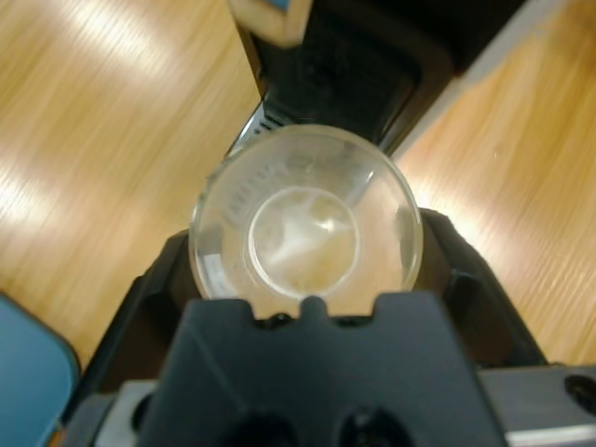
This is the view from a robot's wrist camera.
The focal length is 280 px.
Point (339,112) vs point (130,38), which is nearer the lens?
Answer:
Point (339,112)
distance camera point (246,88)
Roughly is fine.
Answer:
Approx. 20 cm
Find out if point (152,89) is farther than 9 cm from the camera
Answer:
Yes
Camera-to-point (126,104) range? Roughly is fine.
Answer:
Approx. 20 cm
